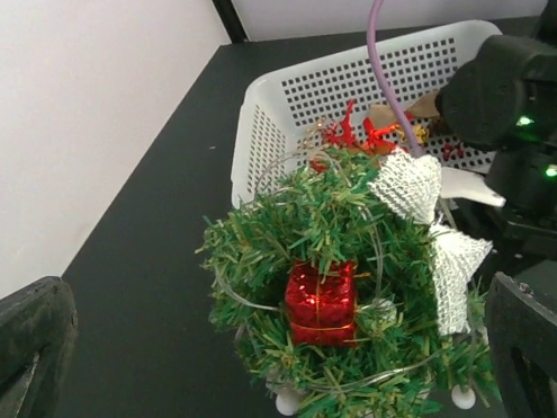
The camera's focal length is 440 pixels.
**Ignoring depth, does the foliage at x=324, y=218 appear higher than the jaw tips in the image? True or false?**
True.

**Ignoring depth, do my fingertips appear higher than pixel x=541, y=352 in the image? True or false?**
True.

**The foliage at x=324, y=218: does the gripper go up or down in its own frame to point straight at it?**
Down.

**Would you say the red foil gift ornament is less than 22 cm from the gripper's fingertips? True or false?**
True.

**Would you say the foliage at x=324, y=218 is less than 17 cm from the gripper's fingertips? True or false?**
True.

